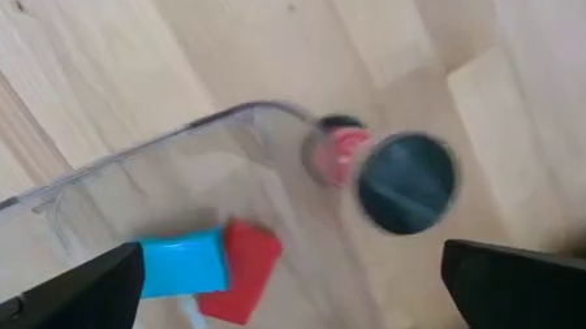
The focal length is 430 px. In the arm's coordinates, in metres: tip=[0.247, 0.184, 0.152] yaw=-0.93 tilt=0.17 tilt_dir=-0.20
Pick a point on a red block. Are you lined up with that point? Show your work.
Red block: at (253, 245)
Where the gripper would land: (242, 156)
Gap right in the picture ~ 0.005 m
Gap up in the picture ~ -0.052 m
Picture right, in the arm's axes = (cos(yaw), sin(yaw)) = (cos(-0.93), sin(-0.93)) = (0.598, -0.802)
Picture up, in the arm's axes = (-sin(yaw), cos(yaw)) = (0.802, 0.598)
Move = gap right * picture right + gap up * picture up = 0.005 * (0.598, -0.802) + (-0.052) * (0.802, 0.598) = (-0.039, -0.035) m
Goal = tip + move = (0.247, 0.184) + (-0.039, -0.035) = (0.208, 0.149) m
Length of the move = sqrt((-0.039)**2 + (-0.035)**2) = 0.052 m
Lined up (within 0.02 m)? 0.052 >= 0.02, so no
